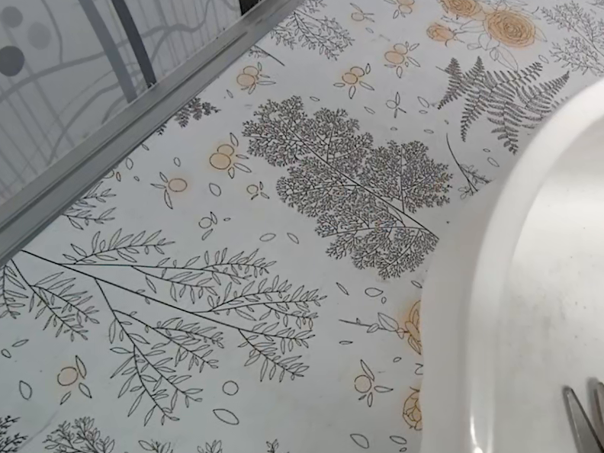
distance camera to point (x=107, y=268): 10.7 inches
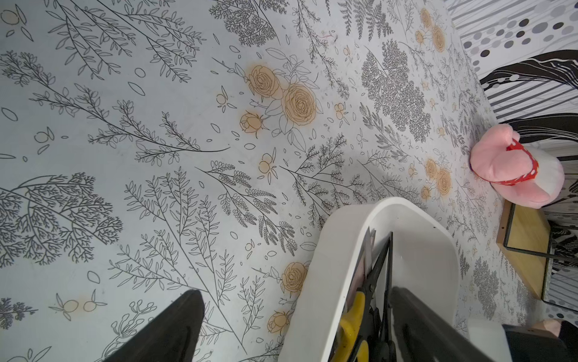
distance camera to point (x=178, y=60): 6.1 inches
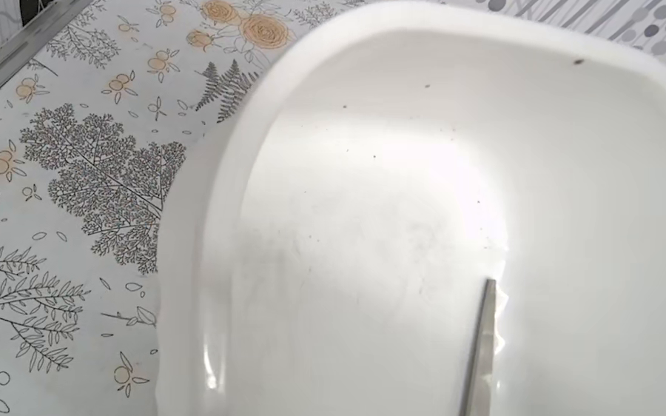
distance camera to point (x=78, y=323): 9.1 inches
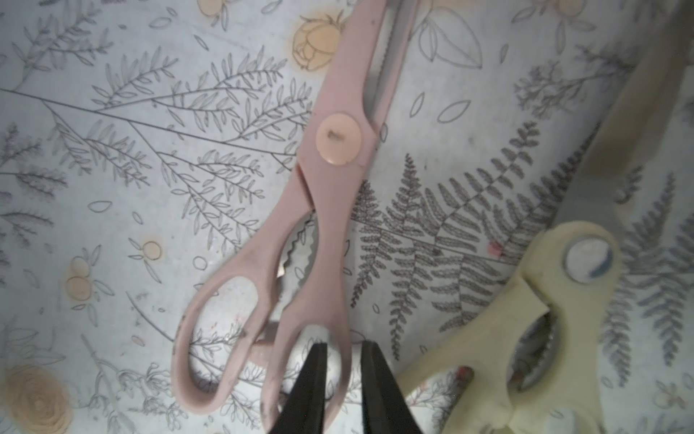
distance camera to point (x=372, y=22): 3.4 inches
